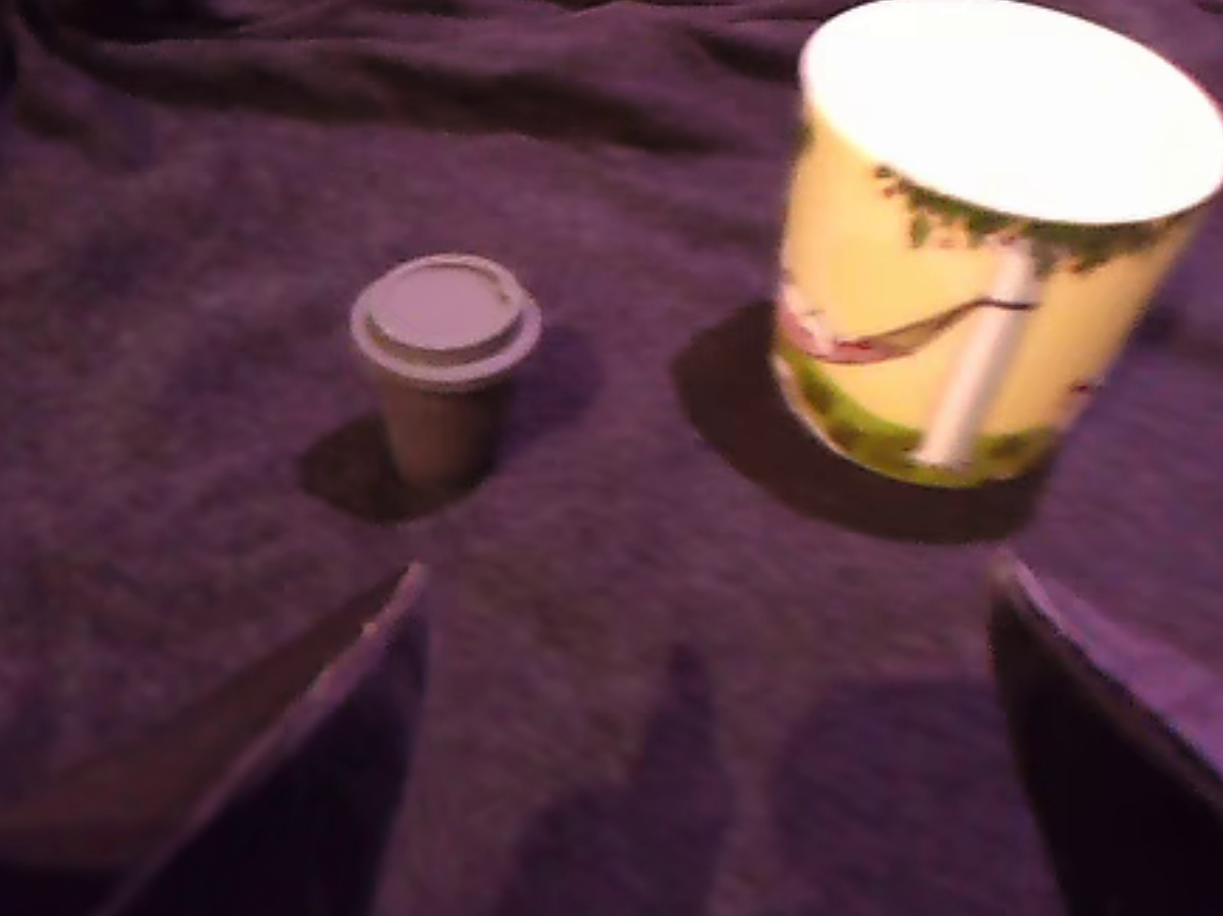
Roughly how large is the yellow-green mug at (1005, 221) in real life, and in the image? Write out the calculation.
Real size ≈ 10.5 cm
Opposite edges: (979, 480), (1027, 7)
Apparent size = √((1027 − 979)² + (480 − 7)²) = 475 px
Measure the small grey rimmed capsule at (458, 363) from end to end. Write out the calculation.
Real size ≈ 4.4 cm
Opposite edges: (422, 257), (492, 460)
Apparent size = √((492 − 422)² + (460 − 257)²) = 215 px
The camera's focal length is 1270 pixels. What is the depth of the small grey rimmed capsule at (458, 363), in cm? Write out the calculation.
Distance = focal length × real size / apparent size = 1270 × 4.4 / 215 = 26.0 cm
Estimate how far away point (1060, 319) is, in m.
0.242
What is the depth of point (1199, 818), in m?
0.085
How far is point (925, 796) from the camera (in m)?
0.217
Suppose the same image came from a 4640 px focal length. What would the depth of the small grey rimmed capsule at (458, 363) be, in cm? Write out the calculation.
Distance = focal length × real size / apparent size = 4640 × 4.4 / 215 = 95.0 cm
